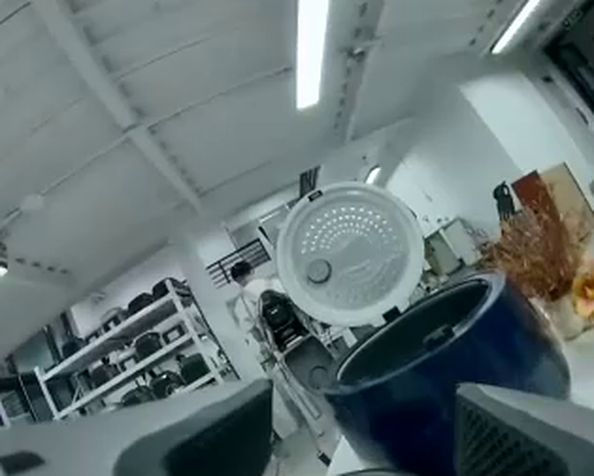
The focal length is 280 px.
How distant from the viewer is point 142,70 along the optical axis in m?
1.670

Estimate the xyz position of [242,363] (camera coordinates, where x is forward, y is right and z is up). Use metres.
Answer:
(2.943, -0.621, -1.332)

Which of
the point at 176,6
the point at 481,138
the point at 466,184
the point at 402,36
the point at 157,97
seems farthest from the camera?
the point at 466,184

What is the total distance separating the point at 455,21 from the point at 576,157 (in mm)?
2382

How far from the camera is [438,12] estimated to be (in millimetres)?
2175

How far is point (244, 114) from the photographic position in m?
2.546

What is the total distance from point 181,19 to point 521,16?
10.272 feet

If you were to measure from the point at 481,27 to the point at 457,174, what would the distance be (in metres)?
1.985

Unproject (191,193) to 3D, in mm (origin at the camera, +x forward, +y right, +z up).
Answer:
(2993, -1116, 462)

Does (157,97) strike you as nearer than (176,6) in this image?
No

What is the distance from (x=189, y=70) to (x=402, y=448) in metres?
2.312

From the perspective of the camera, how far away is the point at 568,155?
2.559m

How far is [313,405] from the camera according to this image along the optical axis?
275.7 cm

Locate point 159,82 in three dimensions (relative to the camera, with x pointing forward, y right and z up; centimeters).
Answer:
(181.6, -98.5, 105.9)

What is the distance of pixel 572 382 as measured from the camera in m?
0.248

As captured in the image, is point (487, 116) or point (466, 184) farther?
point (466, 184)

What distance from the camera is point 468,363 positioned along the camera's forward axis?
0.190m

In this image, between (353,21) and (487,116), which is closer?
(353,21)

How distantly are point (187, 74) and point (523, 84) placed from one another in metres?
4.071

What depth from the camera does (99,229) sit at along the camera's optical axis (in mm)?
2840

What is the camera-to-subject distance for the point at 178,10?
4.656 feet

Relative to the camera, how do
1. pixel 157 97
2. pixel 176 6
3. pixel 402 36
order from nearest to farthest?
pixel 176 6 → pixel 157 97 → pixel 402 36

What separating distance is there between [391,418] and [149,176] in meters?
2.933
